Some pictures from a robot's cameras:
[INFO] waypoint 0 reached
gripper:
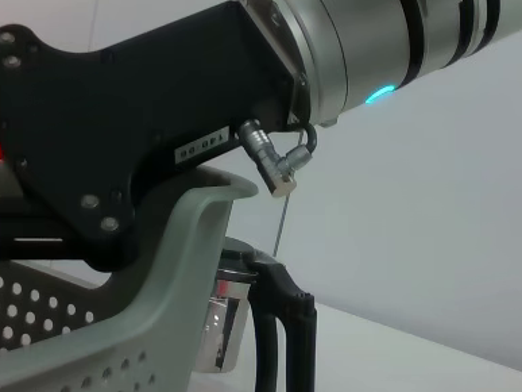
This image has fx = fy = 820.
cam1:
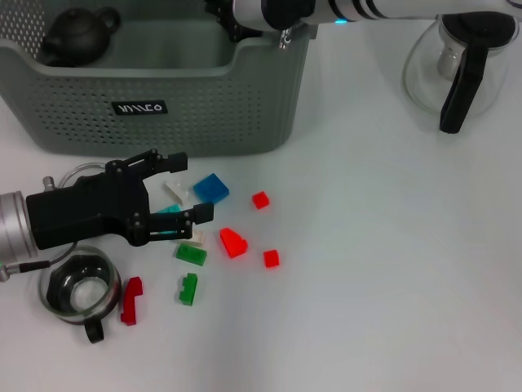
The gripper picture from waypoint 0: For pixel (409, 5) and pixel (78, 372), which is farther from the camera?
Pixel (409, 5)
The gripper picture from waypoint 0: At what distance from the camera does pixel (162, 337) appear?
Approximately 25.7 cm
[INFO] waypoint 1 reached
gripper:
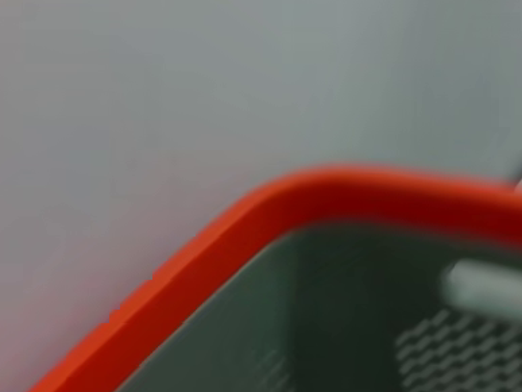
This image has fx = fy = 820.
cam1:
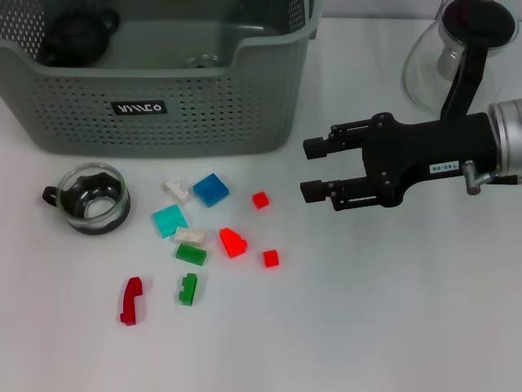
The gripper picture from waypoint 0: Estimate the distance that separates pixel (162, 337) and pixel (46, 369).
Approximately 6.9 cm
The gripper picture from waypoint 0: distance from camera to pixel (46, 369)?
Approximately 19.1 cm
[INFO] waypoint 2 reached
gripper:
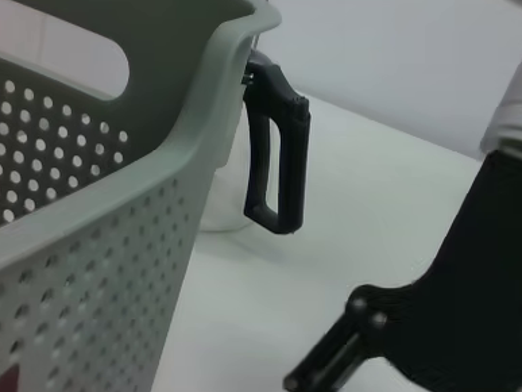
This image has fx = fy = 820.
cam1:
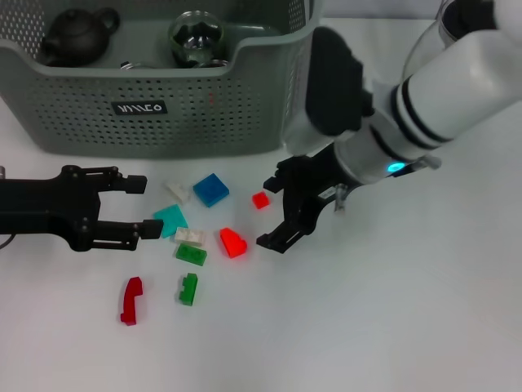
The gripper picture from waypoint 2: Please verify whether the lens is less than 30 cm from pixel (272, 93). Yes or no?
No
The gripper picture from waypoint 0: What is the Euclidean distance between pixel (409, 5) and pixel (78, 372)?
Approximately 17.2 cm
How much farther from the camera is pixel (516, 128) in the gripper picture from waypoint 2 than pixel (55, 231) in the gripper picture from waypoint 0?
4.6 cm
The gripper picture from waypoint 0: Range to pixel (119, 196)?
Approximately 25.8 cm
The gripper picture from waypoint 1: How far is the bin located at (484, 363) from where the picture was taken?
Approximately 36.0 cm
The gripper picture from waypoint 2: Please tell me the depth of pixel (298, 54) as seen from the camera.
Approximately 93.9 cm
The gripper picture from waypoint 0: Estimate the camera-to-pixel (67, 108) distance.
Approximately 26.7 cm
